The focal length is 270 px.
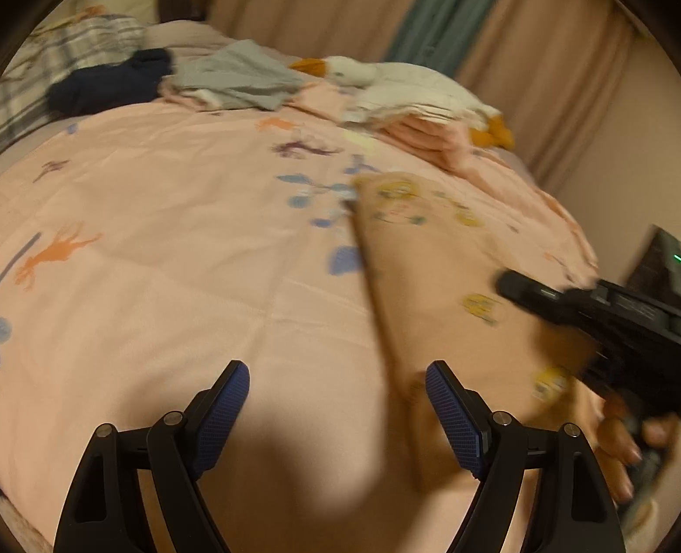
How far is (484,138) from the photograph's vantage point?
0.672 metres

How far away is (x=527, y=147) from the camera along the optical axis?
3.614 feet

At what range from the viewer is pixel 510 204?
564mm

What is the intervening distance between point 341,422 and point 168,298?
4.65 inches

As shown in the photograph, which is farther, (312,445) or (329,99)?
(329,99)

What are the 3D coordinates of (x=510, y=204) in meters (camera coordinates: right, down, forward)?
(0.430, -0.187, 0.564)

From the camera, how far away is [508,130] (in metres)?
0.987

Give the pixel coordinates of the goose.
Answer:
(385, 80)

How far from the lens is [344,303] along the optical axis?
17.5 cm

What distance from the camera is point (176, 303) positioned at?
131mm

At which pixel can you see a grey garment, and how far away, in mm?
(241, 80), 404 mm

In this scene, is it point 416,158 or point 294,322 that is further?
point 416,158

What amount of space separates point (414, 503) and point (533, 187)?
0.867 meters

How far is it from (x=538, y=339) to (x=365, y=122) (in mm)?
515

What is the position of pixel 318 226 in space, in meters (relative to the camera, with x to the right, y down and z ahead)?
(-0.018, -0.043, 0.224)

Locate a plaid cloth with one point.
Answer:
[57,50]

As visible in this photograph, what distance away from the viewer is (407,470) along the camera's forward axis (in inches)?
4.37

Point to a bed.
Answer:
(166, 255)

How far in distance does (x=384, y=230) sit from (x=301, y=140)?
0.257 meters

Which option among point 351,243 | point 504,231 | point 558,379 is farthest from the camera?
point 504,231

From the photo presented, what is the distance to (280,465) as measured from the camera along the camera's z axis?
0.097m
